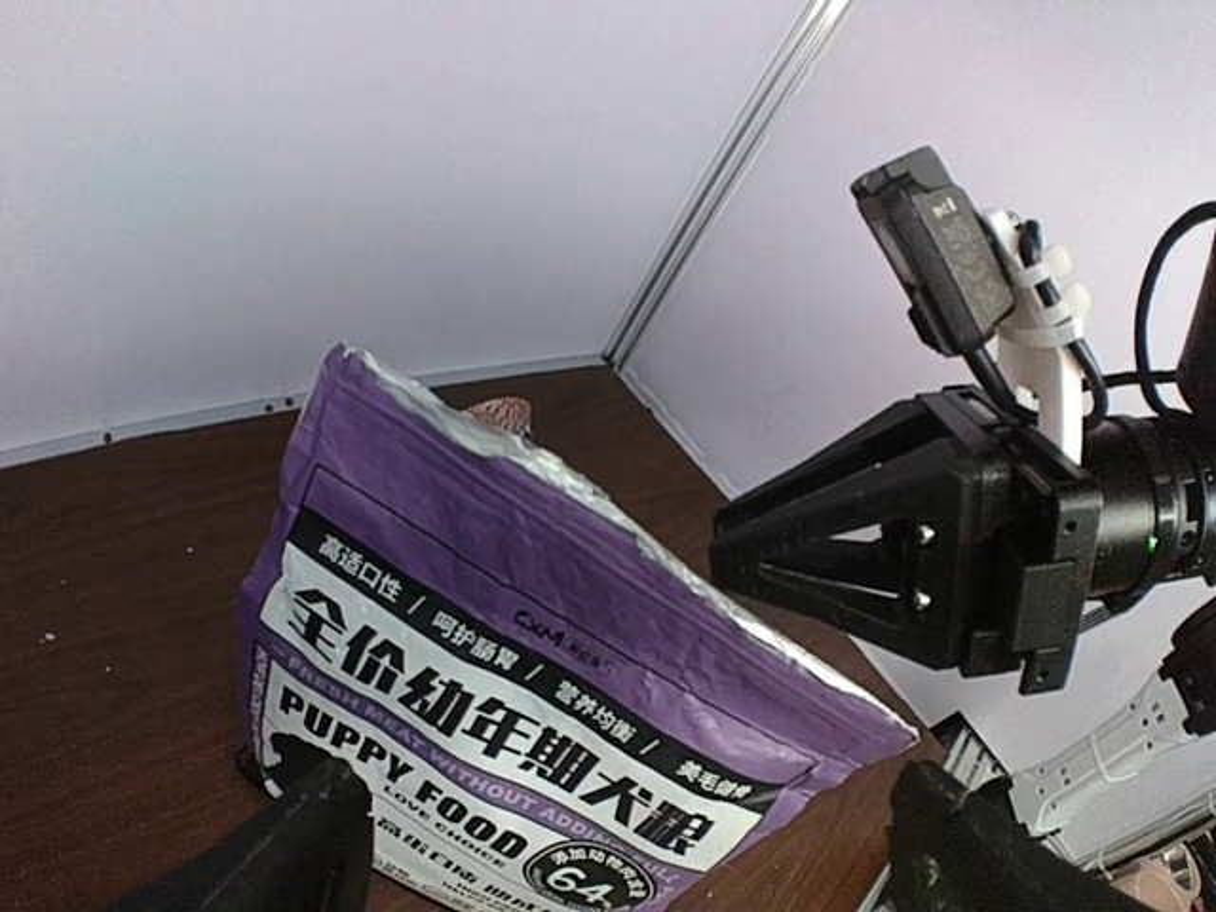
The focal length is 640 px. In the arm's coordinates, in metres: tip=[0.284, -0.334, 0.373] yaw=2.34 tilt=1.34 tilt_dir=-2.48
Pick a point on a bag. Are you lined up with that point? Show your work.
Bag: pixel (572, 730)
Where the gripper would land if lowered straight down: below the image
Gap right in the image ≈ 0.033 m
Gap up in the image ≈ 0.080 m
Image right, in the arm's axes = (cos(yaw), sin(yaw)) = (cos(2.34), sin(2.34)) = (-0.696, 0.718)
Image up, in the arm's axes = (-sin(yaw), cos(yaw)) = (-0.718, -0.696)
Move = gap right · image right + gap up · image up = 0.033 · (-0.696, 0.718) + 0.080 · (-0.718, -0.696) = (-0.080, -0.032) m
Target = tip + move = (0.284, -0.334) + (-0.080, -0.032) = (0.204, -0.366) m
Length of the move = √((-0.080)² + (-0.032)²) = 0.086 m
Lined up (within 0.02 m)? 0.086 ≥ 0.02, so no
